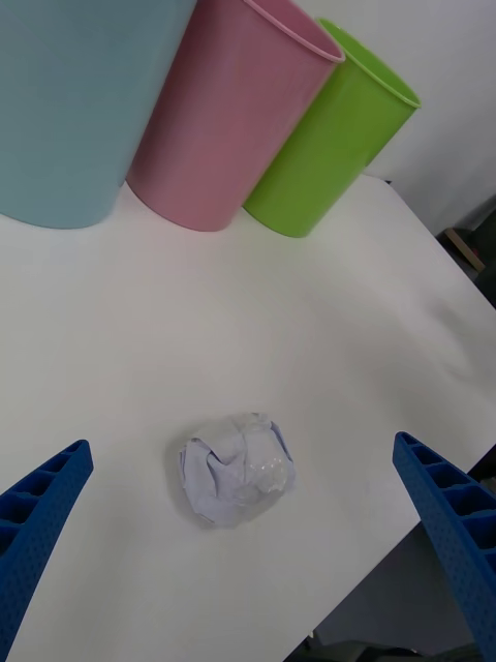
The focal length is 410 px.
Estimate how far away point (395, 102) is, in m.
0.450
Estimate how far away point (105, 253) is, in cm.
39.5
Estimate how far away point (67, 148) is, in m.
0.318
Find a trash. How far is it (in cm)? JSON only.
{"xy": [238, 470], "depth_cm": 25.4}
